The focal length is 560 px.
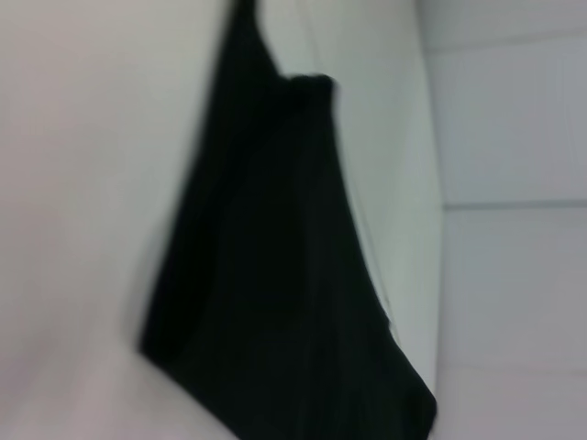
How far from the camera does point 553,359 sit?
1.018 metres

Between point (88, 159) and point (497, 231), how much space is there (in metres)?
1.165

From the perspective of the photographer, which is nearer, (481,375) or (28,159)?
(28,159)

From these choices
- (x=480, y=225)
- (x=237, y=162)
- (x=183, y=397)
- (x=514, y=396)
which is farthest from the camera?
(x=480, y=225)

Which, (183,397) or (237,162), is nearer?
(183,397)

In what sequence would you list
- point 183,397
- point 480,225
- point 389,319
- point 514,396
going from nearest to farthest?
point 183,397, point 389,319, point 514,396, point 480,225

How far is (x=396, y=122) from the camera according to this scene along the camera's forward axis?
73.7 cm

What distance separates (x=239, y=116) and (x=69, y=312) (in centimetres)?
14.6

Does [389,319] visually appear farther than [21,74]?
Yes

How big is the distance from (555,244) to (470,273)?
178mm

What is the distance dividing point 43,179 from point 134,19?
3.11 inches

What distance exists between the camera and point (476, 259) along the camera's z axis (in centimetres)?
119.8

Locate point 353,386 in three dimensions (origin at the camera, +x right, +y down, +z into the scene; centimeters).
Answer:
(5.5, 13.6, 46.8)

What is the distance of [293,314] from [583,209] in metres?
1.055

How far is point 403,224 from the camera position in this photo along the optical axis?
76.0cm

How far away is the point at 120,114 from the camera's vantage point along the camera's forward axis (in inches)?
7.83

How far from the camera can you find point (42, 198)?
0.534ft

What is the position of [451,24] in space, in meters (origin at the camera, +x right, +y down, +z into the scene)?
(0.286, -0.348, 0.982)

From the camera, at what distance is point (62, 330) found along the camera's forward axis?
16.8 centimetres

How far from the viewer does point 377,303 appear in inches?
22.29

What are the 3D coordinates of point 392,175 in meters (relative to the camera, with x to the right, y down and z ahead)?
(0.131, -0.060, 0.696)

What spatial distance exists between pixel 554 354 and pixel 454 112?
1.610 ft

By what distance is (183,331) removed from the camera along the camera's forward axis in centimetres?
22.8
